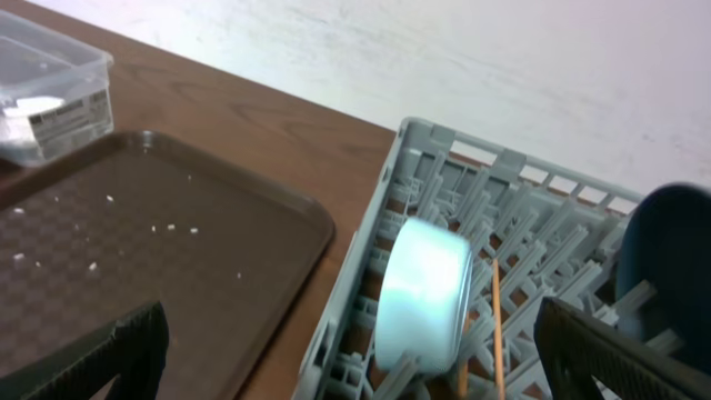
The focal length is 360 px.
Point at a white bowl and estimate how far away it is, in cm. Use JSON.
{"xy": [423, 301], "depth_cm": 22.6}
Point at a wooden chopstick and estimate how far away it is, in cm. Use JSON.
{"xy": [494, 283], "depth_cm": 38.6}
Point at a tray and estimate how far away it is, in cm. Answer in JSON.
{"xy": [141, 222], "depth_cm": 36.4}
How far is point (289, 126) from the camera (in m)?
0.575
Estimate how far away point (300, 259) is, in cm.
37.7
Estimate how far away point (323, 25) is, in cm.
57.3
